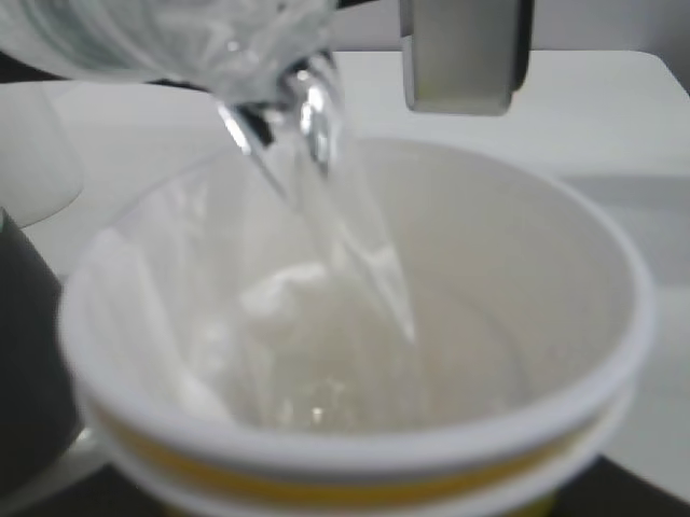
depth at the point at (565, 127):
14.9 inches
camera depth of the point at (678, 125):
14.6 inches
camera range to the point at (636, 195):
11.9 inches
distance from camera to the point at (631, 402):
7.4 inches
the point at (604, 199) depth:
11.9 inches
